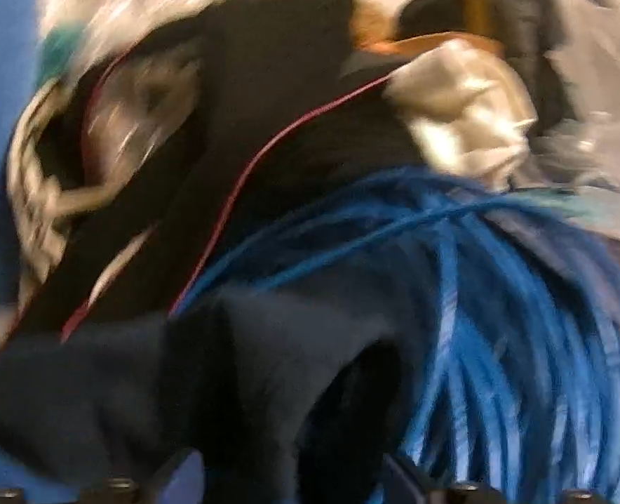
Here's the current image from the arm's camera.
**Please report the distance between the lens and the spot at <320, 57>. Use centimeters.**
The spot at <320, 57> sits about 42.6cm away.

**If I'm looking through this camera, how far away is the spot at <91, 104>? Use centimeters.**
Somewhere near 38.9cm.

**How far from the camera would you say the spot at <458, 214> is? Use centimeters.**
24.4cm.

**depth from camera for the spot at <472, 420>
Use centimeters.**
Approximately 19.0cm.

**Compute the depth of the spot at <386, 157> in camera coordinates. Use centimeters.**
Approximately 30.2cm.

